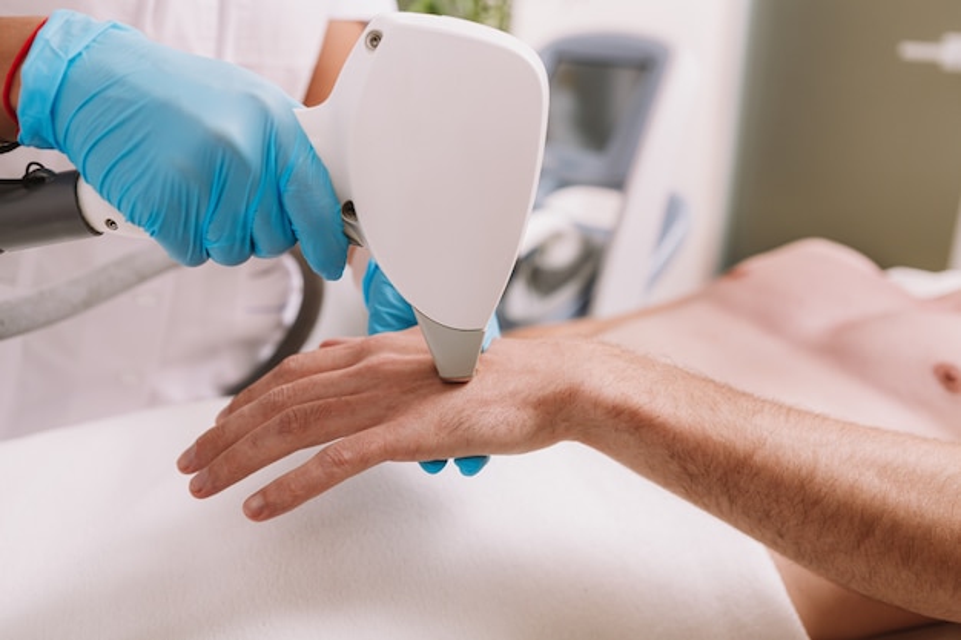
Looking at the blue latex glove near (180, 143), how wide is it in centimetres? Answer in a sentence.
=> The blue latex glove near (180, 143) is roughly 8.3 centimetres across.
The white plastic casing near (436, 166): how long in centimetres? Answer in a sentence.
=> The longest side of the white plastic casing near (436, 166) is approximately 15.0 centimetres.
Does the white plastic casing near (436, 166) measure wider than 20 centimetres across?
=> no
